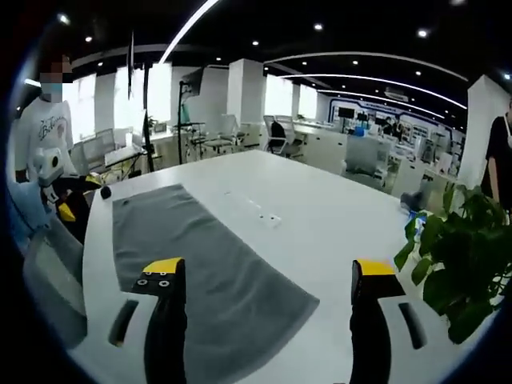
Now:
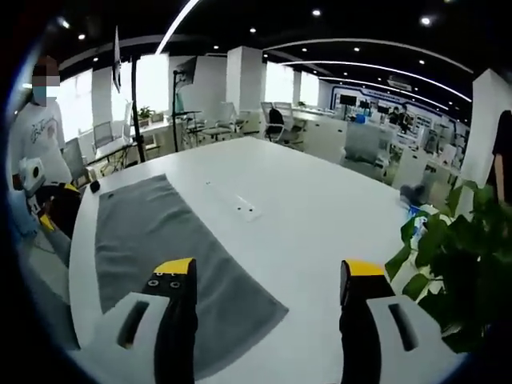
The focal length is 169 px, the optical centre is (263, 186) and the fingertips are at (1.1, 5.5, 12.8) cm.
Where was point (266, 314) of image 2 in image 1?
[300, 306]
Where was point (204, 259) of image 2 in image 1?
[235, 262]
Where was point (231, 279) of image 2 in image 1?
[265, 278]
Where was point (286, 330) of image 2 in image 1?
[319, 318]
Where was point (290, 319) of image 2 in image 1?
[321, 310]
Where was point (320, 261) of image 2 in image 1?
[338, 260]
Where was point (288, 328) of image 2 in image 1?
[320, 317]
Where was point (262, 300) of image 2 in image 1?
[296, 295]
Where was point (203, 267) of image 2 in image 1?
[236, 269]
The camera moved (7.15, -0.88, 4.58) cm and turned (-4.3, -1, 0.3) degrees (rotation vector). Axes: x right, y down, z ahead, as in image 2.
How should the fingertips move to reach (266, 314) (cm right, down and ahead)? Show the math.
In image 1: (300, 306)
Lens distortion: too large to triangulate
Depth ≈ 22.6 cm
Right of the camera ≈ 0.4 cm
Down from the camera ≈ 21.6 cm
Offset = (right, down, depth) − fingertips = (0.4, 21.6, 22.6) − (1.1, 5.5, 12.8) = (-0.7, 16.1, 9.8) cm
Would the fingertips close on that exact spot? no
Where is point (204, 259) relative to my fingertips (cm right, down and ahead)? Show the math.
In image 1: (235, 262)
Lens distortion: too large to triangulate
Depth ≈ 32.1 cm
Right of the camera ≈ -12.7 cm
Down from the camera ≈ 15.5 cm
Offset = (right, down, depth) − fingertips = (-12.7, 15.5, 32.1) − (1.1, 5.5, 12.8) = (-13.8, 10.0, 19.3) cm
Would the fingertips close on that exact spot? no
